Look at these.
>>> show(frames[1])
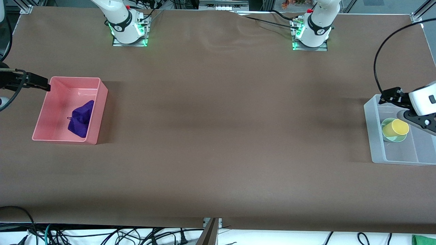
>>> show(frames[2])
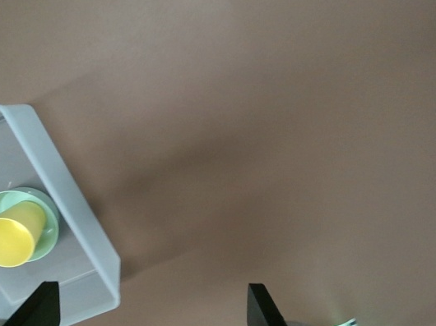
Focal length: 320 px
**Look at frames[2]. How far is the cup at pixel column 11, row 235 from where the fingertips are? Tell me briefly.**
About 13.8 inches straight-line.

